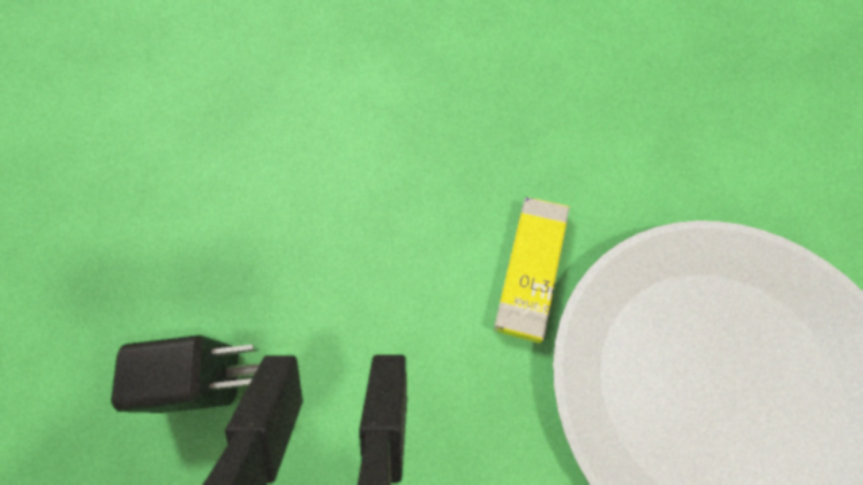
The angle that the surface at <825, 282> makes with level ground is 32 deg.
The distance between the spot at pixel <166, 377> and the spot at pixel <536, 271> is 0.147 m.
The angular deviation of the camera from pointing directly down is 21 deg.
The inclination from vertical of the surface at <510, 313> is 90 deg.
